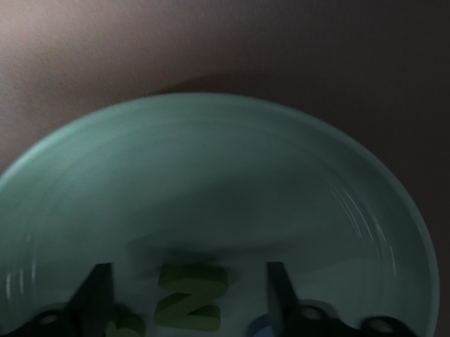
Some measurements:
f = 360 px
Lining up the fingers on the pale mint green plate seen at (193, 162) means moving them 0.1 in to the right and 2.1 in up.
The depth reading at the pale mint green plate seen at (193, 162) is 5.9 in.
